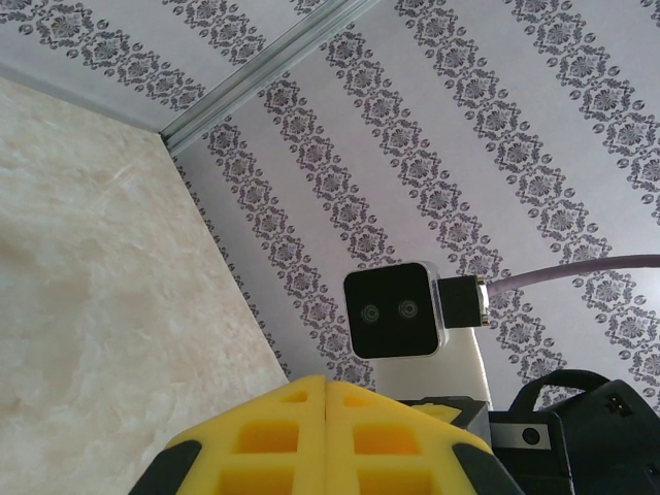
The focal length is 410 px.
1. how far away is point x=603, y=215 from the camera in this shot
roughly 0.581 metres
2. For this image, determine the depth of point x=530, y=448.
roughly 0.153 metres
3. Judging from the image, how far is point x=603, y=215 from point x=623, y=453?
roughly 0.500 metres
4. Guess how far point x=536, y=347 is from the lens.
roughly 0.610 metres
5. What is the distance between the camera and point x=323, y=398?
roughly 0.080 metres
